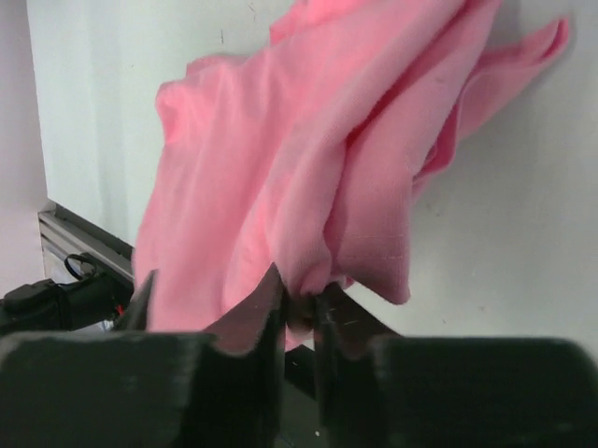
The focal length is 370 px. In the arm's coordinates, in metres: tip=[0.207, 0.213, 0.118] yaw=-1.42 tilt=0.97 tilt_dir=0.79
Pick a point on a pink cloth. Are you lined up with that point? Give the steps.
Pink cloth: at (343, 162)
Spot straight below the gripper: (413, 226)
Error right in the image ≈ 0.018 m, after correcting for the viewing angle (in raw pixels, the point is left of the landing spot)
Error up in the image ≈ 0.040 m
Image right, in the arm's axes = (cos(yaw), sin(yaw)) = (cos(-1.42), sin(-1.42)) = (0.150, -0.989)
Image up, in the arm's axes = (-sin(yaw), cos(yaw)) = (0.989, 0.150)
Move = error right * image right + error up * image up = 0.018 * (0.150, -0.989) + 0.040 * (0.989, 0.150) = (0.042, -0.012) m
New position = tip + move = (0.207, 0.213) + (0.042, -0.012) = (0.249, 0.201) m
Distance to move = sqrt(0.042^2 + (-0.012)^2) = 0.044 m
Lined up (within 0.02 m)? 0.044 >= 0.02, so no
